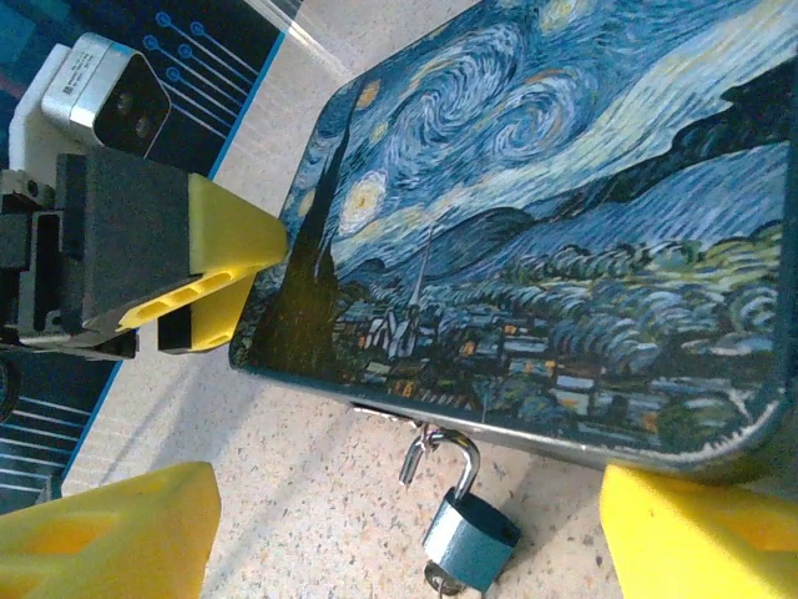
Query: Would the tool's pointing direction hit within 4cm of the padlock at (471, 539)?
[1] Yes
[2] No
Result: 2
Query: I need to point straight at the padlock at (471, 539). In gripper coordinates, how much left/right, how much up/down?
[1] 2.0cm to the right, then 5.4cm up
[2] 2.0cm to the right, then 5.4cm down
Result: 2
